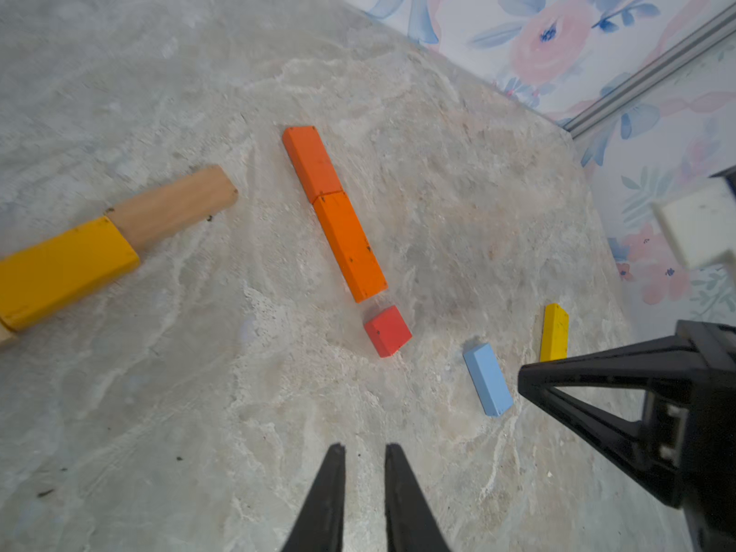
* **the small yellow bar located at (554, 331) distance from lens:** 15.3 inches
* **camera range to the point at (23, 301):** 5.8 inches
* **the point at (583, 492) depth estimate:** 13.7 inches
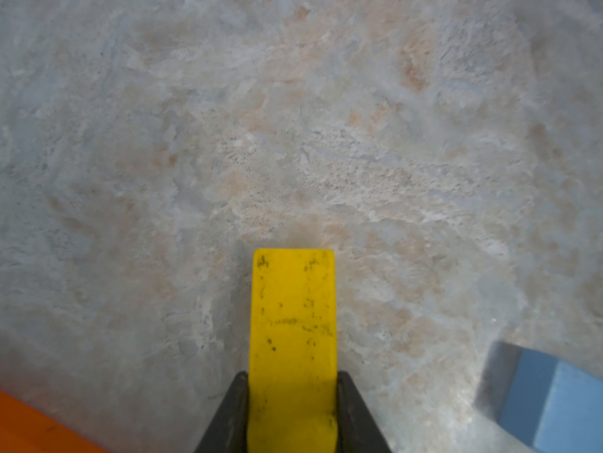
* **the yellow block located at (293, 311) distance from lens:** 3.5 inches
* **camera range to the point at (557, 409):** 3.4 inches
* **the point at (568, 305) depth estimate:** 4.2 inches
